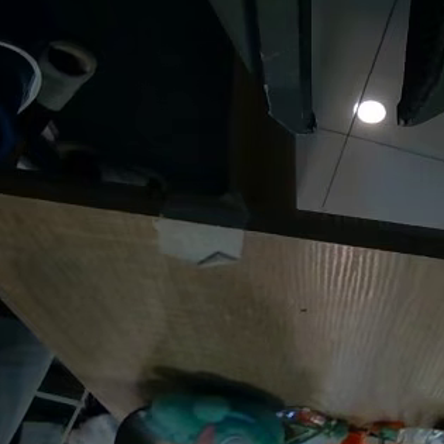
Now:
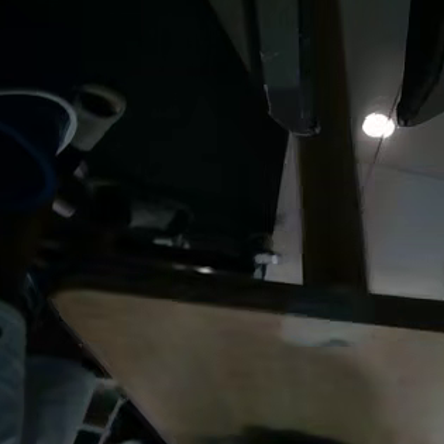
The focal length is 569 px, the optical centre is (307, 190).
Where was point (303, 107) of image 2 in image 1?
on the gripper
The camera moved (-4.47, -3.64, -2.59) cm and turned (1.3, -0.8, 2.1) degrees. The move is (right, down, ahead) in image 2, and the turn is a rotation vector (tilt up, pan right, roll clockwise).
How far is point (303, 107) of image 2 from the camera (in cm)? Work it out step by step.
Same point in image 1: it moves with the camera, so can't triangulate
Depth ~ 9.9 cm
